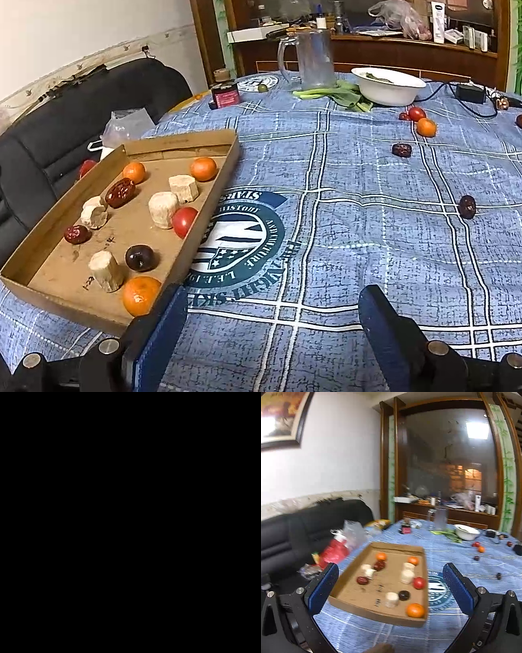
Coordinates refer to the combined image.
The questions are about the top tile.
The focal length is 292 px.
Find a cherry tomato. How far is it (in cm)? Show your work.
Location: (184, 221)
Opposite edges: (175, 233), (189, 206)
Apparent span = √((189 - 175)² + (233 - 206)²) = 30 px
True span ≈ 3.0 cm
Distance = focal length × true span / apparent span = 292 × 3.0 / 30 = 29.2 cm
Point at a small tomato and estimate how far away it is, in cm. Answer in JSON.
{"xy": [416, 114], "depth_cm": 42.9}
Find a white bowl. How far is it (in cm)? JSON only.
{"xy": [388, 86], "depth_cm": 46.1}
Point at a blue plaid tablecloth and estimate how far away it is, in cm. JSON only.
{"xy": [371, 381], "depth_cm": 15.0}
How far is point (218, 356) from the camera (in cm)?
18.0
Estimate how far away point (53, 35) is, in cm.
90.3
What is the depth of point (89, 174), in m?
0.360
